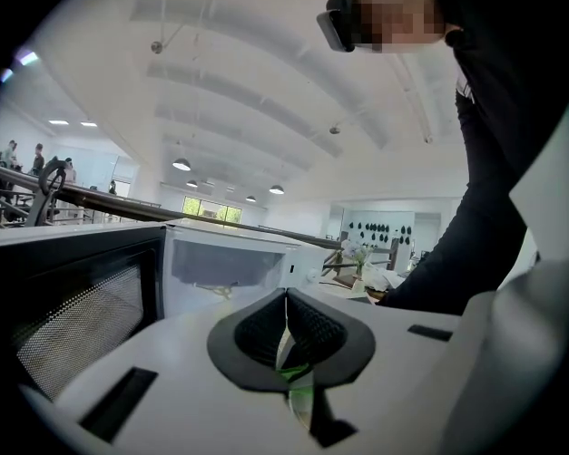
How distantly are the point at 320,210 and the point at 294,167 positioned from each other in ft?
6.177

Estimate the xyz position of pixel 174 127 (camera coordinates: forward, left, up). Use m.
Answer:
(2.848, 3.261, 2.944)

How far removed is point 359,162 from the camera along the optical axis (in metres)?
3.264

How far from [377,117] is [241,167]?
4673mm

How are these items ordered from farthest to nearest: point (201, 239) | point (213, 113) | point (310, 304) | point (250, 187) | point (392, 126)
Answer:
1. point (250, 187)
2. point (213, 113)
3. point (392, 126)
4. point (201, 239)
5. point (310, 304)

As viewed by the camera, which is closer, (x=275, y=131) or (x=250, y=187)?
(x=275, y=131)

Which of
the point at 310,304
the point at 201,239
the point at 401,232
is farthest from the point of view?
the point at 401,232

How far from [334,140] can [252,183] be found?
13.533 feet

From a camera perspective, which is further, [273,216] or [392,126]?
[273,216]

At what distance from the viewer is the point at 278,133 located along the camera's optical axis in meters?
3.347

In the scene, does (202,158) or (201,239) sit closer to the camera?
(201,239)

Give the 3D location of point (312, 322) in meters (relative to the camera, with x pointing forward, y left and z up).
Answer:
(0.075, -0.017, -0.059)

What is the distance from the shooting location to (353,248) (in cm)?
54.7

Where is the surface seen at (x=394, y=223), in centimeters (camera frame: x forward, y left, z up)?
(380.8, -359.4, 11.2)

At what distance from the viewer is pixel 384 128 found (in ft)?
7.163

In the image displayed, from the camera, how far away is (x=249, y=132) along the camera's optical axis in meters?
3.383

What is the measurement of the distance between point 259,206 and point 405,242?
6.079 meters

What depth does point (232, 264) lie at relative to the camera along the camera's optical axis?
0.503 metres

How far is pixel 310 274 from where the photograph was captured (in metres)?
0.382

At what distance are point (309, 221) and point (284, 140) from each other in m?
2.895

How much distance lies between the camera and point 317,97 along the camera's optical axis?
2041 millimetres

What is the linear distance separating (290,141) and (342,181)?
1.908 m

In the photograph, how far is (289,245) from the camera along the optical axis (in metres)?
0.382
